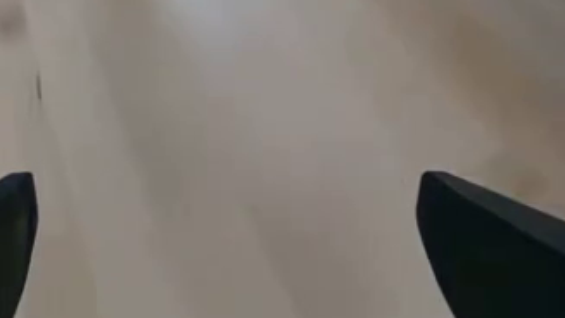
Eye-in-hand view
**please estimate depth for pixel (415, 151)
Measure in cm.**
About 33.1 centimeters.

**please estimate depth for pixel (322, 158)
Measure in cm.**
About 33.6 centimeters.

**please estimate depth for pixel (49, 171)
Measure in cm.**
About 35.5 centimeters.

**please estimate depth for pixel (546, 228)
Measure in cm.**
About 9.1 centimeters.

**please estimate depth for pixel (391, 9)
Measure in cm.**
About 38.8 centimeters.

